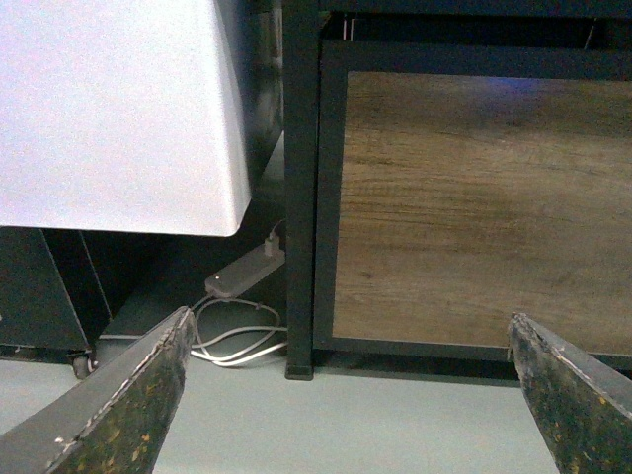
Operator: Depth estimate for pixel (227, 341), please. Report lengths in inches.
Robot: 30.9 inches
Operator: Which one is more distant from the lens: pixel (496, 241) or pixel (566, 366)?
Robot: pixel (496, 241)
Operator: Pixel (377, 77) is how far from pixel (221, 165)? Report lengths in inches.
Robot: 7.5 inches
